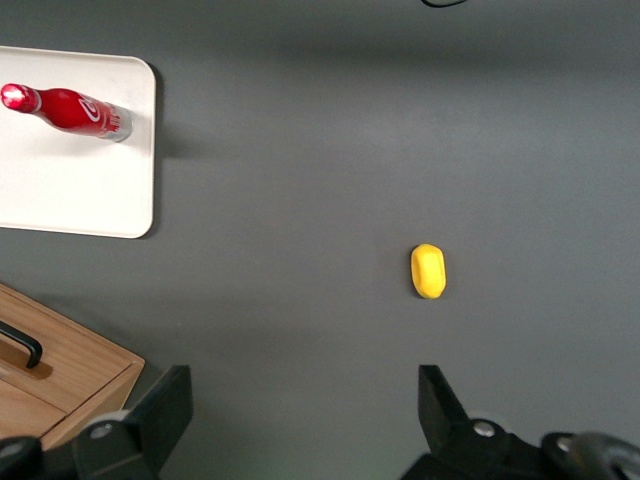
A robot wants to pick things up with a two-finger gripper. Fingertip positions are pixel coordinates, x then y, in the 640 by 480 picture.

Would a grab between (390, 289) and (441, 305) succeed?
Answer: No

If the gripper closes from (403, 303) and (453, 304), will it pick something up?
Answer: No

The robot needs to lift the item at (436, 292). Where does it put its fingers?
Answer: [[405, 271], [447, 267]]

